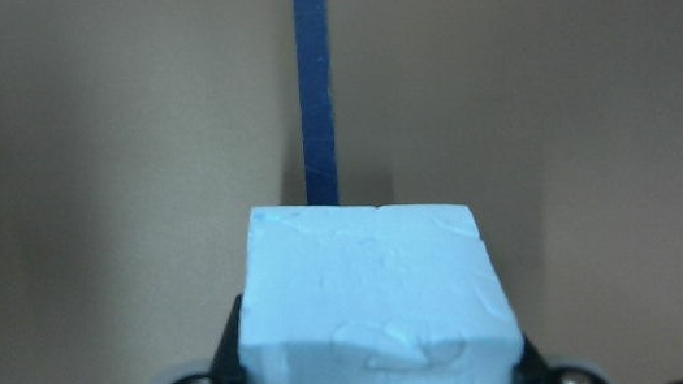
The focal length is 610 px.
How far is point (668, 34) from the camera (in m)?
0.179
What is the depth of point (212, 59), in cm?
18.5
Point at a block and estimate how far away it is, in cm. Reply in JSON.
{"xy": [376, 315], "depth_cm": 12.9}
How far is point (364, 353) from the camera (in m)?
0.124
